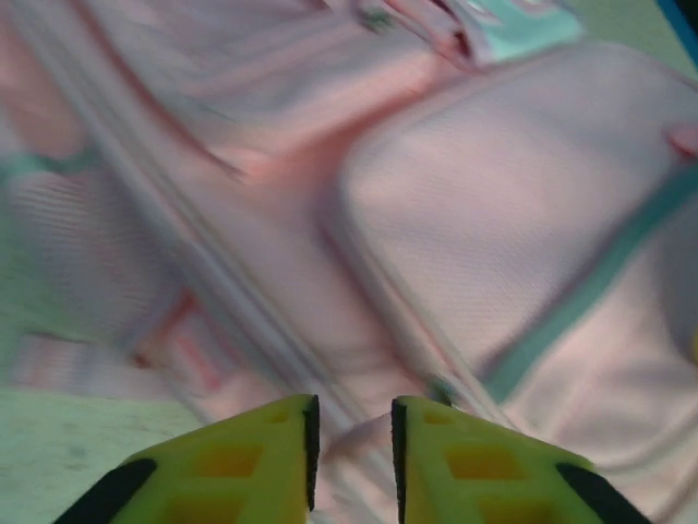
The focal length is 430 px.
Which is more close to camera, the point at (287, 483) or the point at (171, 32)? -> the point at (287, 483)
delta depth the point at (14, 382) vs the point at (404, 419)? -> 11.3 centimetres
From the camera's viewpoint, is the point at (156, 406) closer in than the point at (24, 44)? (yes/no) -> no
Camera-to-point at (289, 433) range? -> 7.3 centimetres
